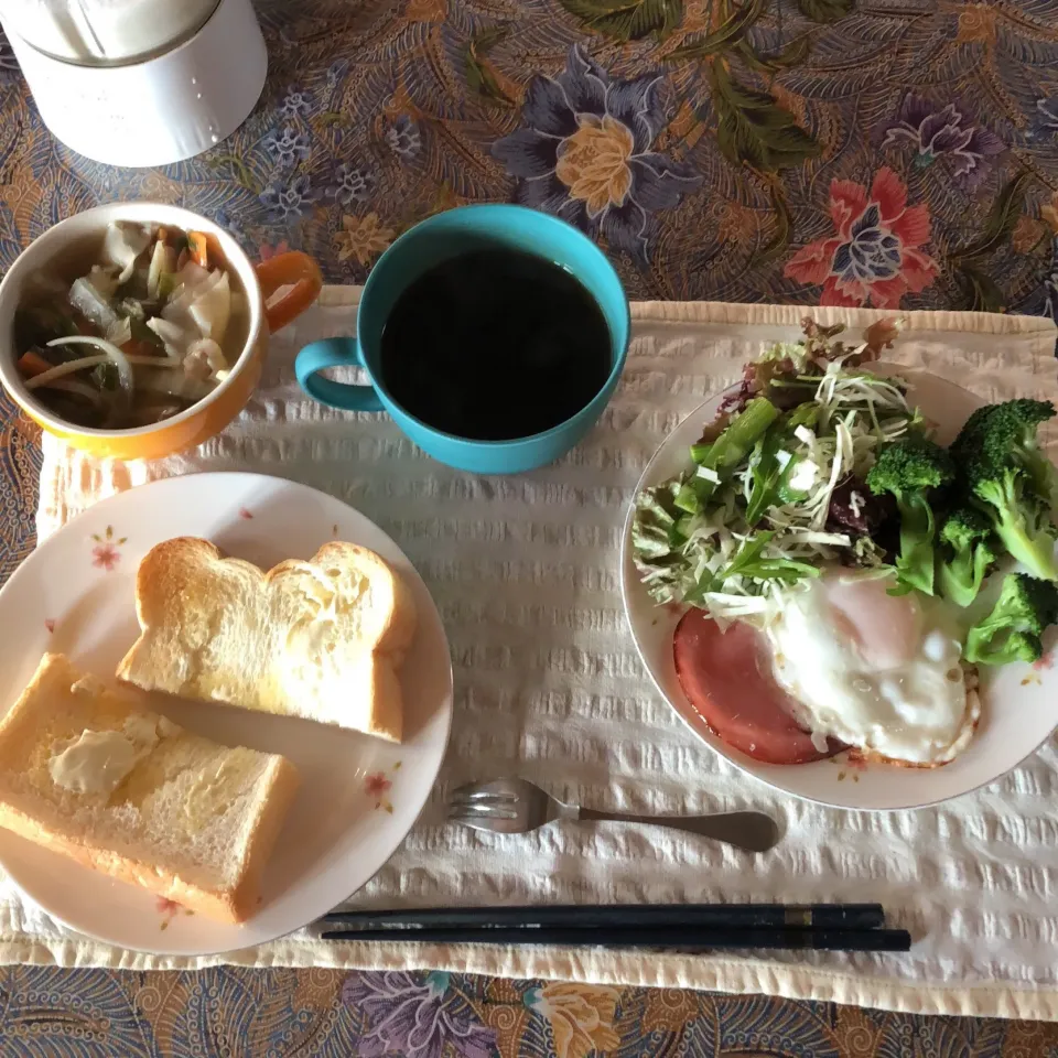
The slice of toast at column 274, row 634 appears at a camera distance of 20 inches.
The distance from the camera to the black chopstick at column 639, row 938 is 19 inches.
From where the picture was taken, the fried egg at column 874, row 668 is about 19 inches away.
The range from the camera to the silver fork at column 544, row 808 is 20 inches.
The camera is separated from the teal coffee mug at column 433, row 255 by 21 inches.
